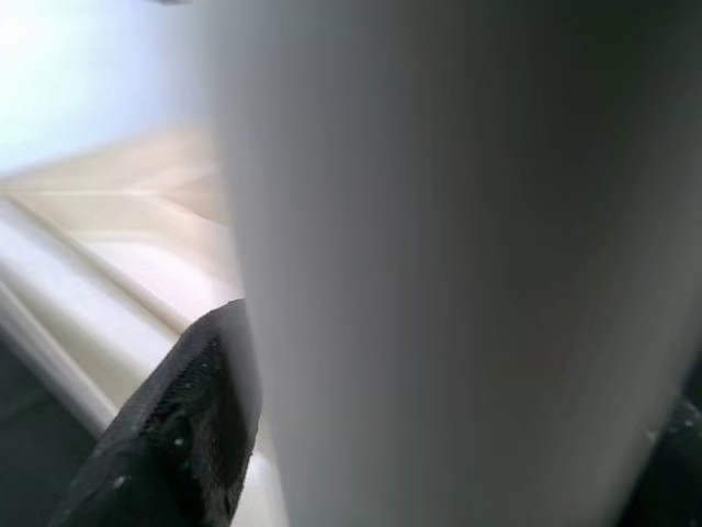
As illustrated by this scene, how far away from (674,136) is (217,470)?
0.119 metres

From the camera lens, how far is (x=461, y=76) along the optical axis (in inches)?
2.37

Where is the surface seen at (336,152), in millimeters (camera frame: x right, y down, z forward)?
(-3, -22, 90)

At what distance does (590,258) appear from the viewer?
0.326 feet

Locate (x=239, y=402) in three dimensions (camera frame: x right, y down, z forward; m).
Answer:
(-0.019, 0.024, 0.075)

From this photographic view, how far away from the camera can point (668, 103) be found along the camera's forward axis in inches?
3.79

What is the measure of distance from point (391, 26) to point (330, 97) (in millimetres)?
19

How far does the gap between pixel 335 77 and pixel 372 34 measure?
0.042 feet

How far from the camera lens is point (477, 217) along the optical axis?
0.078 meters

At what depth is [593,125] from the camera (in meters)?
0.074

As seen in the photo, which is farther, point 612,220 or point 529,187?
point 612,220

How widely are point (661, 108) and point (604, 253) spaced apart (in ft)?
0.108

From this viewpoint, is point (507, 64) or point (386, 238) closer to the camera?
point (507, 64)

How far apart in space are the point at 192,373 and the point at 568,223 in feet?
0.264

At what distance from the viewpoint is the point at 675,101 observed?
9.7cm

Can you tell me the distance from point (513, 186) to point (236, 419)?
61mm

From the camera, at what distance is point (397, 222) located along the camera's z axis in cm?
8.3

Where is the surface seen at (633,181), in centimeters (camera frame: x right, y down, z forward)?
(6.5, -1.8, 10.2)

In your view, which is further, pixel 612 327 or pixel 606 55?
pixel 612 327

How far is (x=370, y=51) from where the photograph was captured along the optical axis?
6.5cm

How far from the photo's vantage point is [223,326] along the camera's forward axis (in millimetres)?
84
